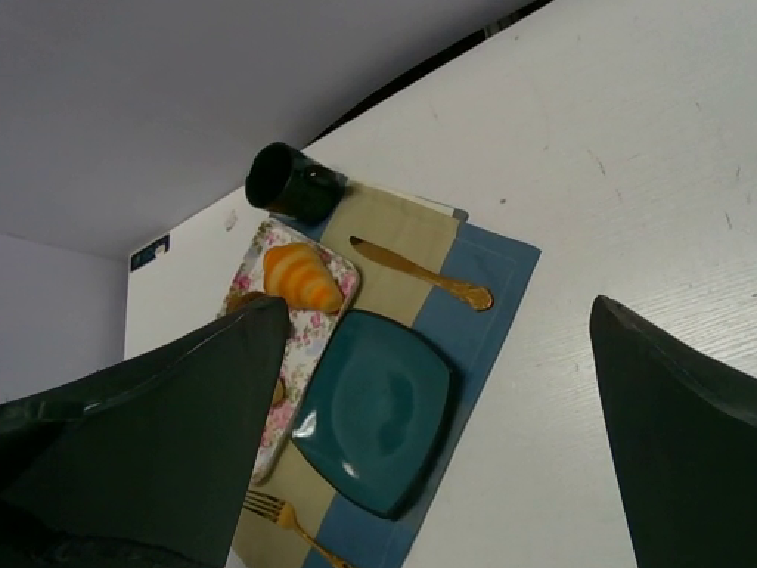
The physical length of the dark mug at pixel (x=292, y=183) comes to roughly 12.0 centimeters.
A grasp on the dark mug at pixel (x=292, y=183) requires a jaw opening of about 7.9 centimeters.
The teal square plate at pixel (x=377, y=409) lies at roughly 62.0 centimeters from the camera.
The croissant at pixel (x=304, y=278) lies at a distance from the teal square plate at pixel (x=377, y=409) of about 18.8 centimeters.
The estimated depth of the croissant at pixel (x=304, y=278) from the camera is 70.1 centimeters.
